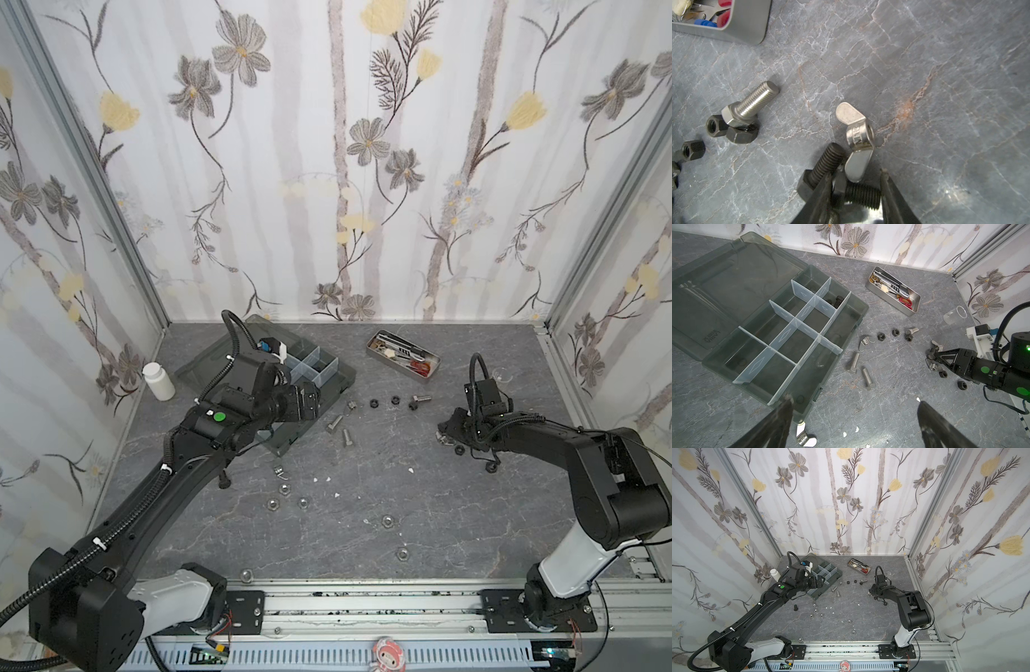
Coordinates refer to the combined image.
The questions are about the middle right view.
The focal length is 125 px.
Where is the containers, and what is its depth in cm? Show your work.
Position in the image: (773, 367)
Endpoints: (720, 376), (793, 255)
Size in the image = sqrt((793 - 720)^2 + (376 - 255)^2) = 141 px
True size: about 31.9 cm
Depth = focal length * true size / size in the image = 125 * 31.9 / 141 = 28.3 cm
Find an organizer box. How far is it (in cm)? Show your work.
Position in the image: (811, 379)
Endpoints: (720, 375), (794, 256)
Size in the image = sqrt((794 - 720)^2 + (375 - 256)^2) = 140 px
True size: about 31.8 cm
Depth = focal length * true size / size in the image = 125 * 31.8 / 140 = 28.4 cm
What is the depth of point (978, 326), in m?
0.345
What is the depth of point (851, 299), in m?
0.364
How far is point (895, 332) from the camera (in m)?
0.408
